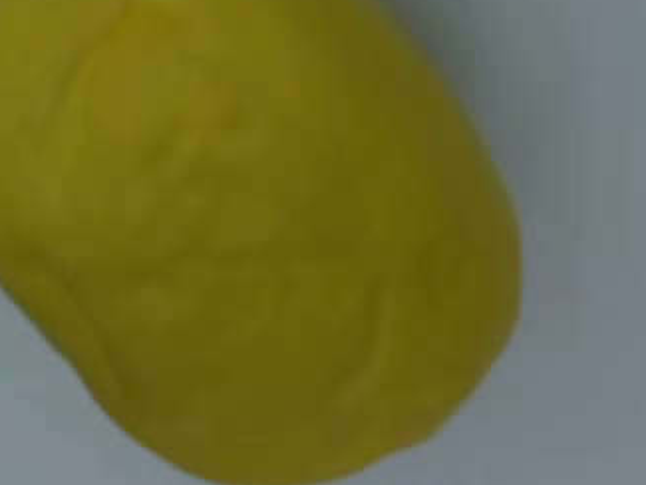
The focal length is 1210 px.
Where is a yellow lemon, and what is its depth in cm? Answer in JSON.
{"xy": [219, 187], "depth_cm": 14.4}
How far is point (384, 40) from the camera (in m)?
0.166
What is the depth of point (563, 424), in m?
0.227
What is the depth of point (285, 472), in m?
0.155
